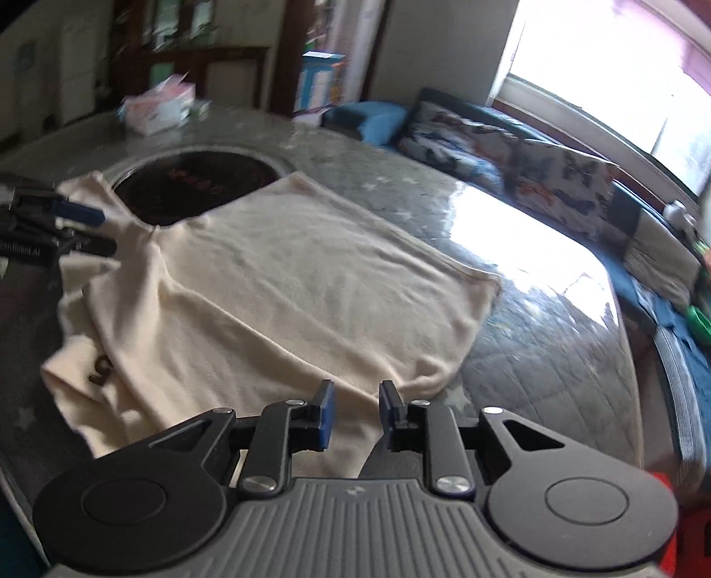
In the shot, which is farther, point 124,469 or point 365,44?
point 365,44

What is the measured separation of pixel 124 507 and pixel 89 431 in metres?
0.144

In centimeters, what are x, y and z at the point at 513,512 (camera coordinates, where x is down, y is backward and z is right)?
(3.6, -4.6, 2.8)

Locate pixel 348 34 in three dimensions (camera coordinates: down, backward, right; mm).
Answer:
(-3494, -3126, -103)

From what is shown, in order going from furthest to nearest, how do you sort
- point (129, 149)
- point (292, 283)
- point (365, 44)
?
point (365, 44)
point (129, 149)
point (292, 283)

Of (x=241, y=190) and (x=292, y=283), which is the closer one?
(x=292, y=283)

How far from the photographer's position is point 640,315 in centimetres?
111.5

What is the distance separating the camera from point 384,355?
0.745ft

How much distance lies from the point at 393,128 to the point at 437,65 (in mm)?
625

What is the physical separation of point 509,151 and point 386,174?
1.515 meters

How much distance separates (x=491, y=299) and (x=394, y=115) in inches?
62.40

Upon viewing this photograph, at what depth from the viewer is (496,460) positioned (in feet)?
0.224

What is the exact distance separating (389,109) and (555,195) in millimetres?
1020

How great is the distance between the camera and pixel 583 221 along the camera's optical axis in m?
1.482

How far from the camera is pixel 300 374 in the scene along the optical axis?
197 mm

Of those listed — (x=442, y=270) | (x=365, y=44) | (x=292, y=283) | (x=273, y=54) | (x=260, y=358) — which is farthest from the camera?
(x=365, y=44)

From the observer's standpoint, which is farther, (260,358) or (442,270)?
(442,270)

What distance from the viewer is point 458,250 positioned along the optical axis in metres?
0.366

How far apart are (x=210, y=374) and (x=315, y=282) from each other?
4.60 inches

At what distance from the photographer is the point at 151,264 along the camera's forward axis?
21.4 cm

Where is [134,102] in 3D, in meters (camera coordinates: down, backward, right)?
(-0.409, -0.446, -0.442)

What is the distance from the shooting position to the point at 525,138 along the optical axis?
5.089 feet

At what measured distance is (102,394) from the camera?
0.484 ft
